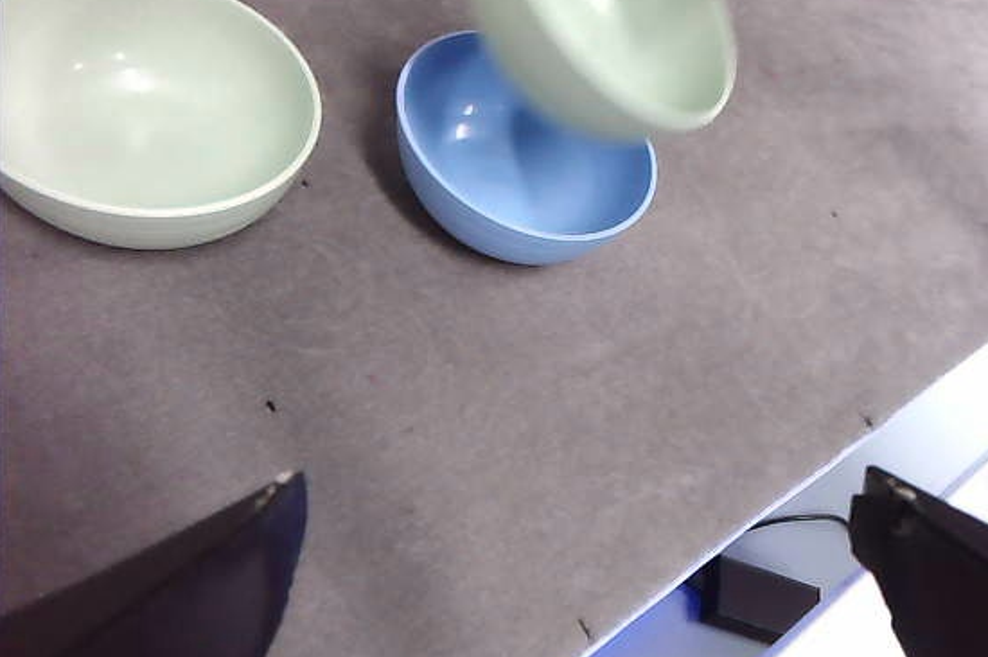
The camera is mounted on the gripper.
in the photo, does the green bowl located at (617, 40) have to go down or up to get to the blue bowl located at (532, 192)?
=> Down.
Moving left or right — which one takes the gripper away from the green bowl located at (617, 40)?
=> Left.
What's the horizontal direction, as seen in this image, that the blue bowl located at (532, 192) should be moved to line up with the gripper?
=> Right.
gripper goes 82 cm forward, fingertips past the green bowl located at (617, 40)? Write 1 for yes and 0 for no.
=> 1
